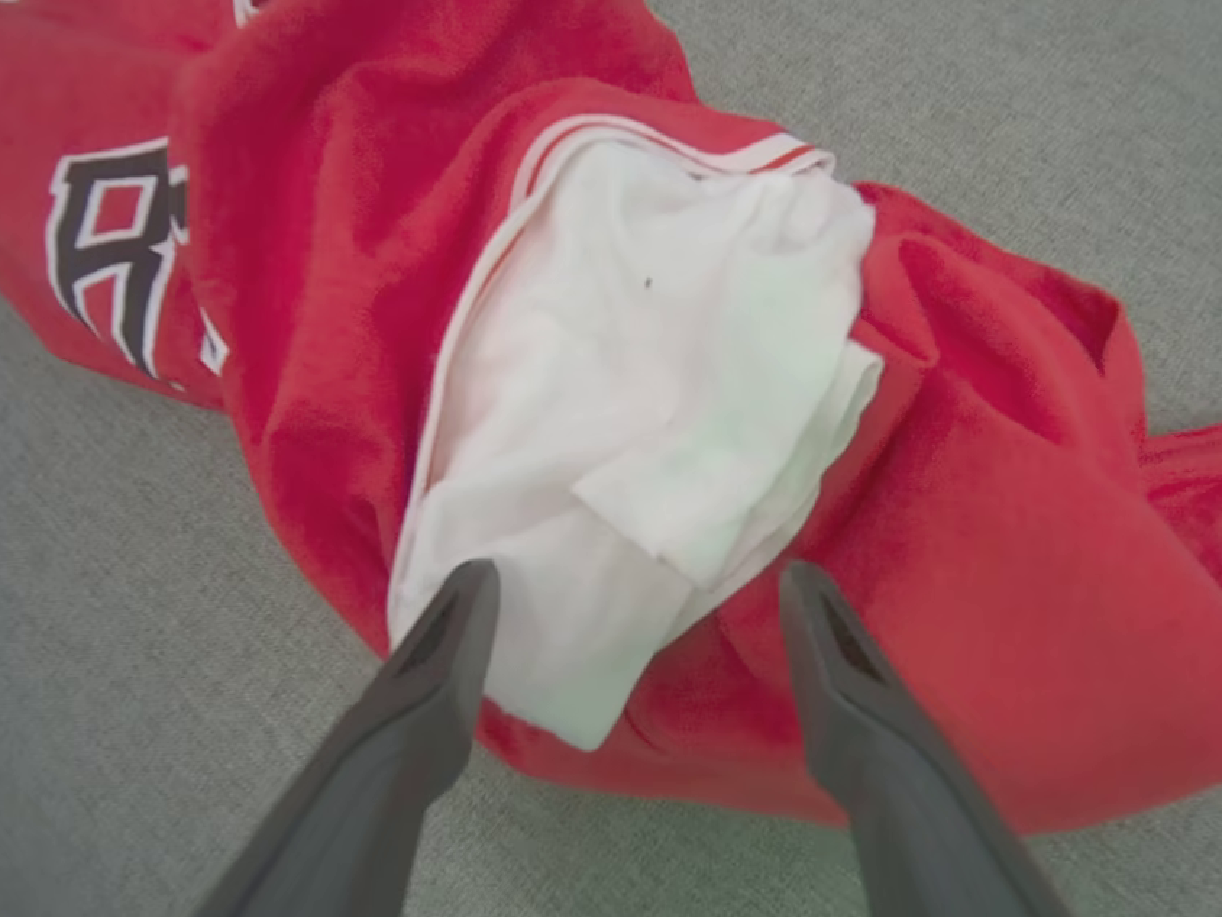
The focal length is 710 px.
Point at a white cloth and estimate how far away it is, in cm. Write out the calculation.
Pixel: (659, 380)
Edge pixels: (491, 698), (752, 176)
Apparent span = √((752 − 491)² + (698 − 176)²) = 584 px
True span ≈ 9.6 cm
Depth = focal length × true span / apparent span = 710 × 9.6 / 584 = 11.7 cm
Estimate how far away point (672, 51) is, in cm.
17.4
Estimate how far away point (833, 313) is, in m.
0.106
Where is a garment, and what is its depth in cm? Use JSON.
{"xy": [228, 148], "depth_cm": 11.7}
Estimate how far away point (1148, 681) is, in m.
0.102
